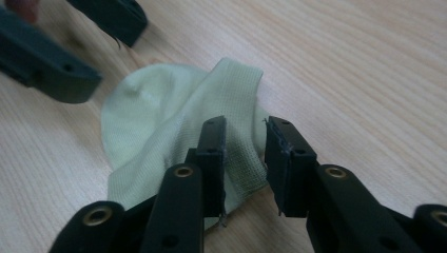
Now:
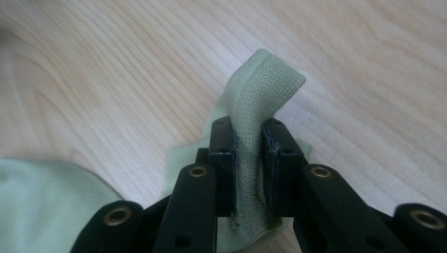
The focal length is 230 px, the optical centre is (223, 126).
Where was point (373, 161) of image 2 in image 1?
[410, 58]
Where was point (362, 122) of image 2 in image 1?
[395, 33]
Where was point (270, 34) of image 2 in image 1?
out of view
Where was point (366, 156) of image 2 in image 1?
[403, 55]
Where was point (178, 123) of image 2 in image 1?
[247, 36]
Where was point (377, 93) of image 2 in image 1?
[403, 13]
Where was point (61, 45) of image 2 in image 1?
out of view
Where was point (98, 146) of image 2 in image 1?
[177, 54]
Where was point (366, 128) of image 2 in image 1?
[399, 36]
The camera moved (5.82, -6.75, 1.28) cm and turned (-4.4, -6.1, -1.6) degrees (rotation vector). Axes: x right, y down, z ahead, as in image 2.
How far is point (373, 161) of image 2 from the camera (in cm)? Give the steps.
Match in image 1: (410, 58)
Lens distortion: small
With the camera's turn undone = (410, 58) rotated by (4.4, 6.1, 1.6) degrees = (463, 36)
Disparity in y = 36 - 161 = -125 px
Pixels from centre = 36 - 126 = -90 px
Depth = (focal length · move down - pixels from centre · move ahead) / disparity = (230 · (-6.75) - (-90) · 1.28) / (-125) = (-1552.5 - (-115.2)) / (-125) = -1437.3 / (-125) = 11.5 cm
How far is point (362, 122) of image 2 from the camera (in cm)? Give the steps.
Match in image 1: (395, 33)
Lens distortion: small
With the camera's turn undone = (395, 33) rotated by (4.4, 6.1, 1.6) degrees = (447, 7)
Disparity in y = 7 - 122 = -115 px
Pixels from centre = 7 - 126 = -119 px
Depth = (focal length · move down - pixels from centre · move ahead) / disparity = (230 · (-6.75) - (-119) · 1.28) / (-115) = (-1552.5 - (-152.32)) / (-115) = -1400.18 / (-115) = 12.2 cm
